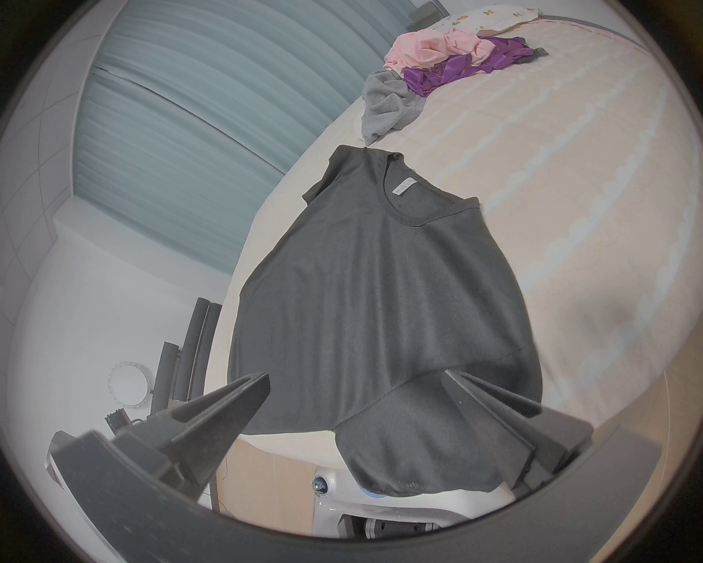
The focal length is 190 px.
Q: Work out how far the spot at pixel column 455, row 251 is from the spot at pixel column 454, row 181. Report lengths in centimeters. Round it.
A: The distance separating the spot at pixel column 455, row 251 and the spot at pixel column 454, row 181 is roughly 10 centimeters.
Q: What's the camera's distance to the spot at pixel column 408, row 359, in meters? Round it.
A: The camera is separated from the spot at pixel column 408, row 359 by 0.14 meters.
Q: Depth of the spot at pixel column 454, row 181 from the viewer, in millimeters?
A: The distance from the camera to the spot at pixel column 454, row 181 is 183 millimeters.
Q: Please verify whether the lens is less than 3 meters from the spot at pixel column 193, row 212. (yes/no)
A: yes
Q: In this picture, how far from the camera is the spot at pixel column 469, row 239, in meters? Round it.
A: The range from the camera to the spot at pixel column 469, row 239 is 0.15 meters.
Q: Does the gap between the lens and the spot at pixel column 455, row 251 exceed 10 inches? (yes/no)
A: no
